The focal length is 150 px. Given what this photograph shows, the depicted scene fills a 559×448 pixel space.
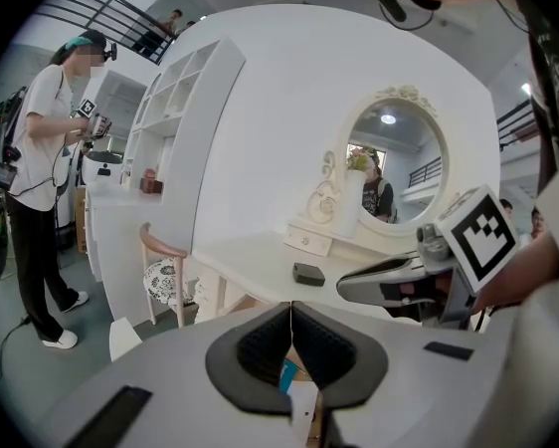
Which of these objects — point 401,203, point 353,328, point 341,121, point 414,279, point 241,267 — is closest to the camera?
point 353,328

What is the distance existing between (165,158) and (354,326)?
5.415ft

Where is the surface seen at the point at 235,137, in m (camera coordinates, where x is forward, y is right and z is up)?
(0.818, -0.267, 0.511)

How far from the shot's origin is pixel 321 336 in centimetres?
6.7

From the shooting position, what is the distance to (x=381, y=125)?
523mm

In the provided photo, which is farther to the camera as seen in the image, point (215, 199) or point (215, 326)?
point (215, 199)

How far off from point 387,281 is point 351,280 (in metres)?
0.042

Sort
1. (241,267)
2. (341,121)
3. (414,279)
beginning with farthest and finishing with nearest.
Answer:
(341,121)
(241,267)
(414,279)

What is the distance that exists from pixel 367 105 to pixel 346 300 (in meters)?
0.783

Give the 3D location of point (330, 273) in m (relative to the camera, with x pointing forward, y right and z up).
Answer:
(0.383, 0.140, -0.135)

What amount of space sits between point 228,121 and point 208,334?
3.574 feet

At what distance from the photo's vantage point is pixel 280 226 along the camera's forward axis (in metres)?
0.714

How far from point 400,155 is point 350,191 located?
0.327 metres

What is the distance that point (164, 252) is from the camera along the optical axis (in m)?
0.463

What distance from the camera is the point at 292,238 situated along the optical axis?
21.51 inches

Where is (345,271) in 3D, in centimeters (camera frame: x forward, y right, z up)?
(41.8, 20.1, -14.4)

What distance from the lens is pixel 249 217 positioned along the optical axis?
0.786 metres

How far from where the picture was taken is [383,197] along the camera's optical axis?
540 mm

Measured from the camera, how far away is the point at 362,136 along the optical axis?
55.5 cm

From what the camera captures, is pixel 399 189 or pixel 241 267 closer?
pixel 241 267

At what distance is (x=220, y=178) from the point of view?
2.834 feet

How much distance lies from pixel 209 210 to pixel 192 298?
528 millimetres

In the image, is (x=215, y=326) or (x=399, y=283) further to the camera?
(x=399, y=283)
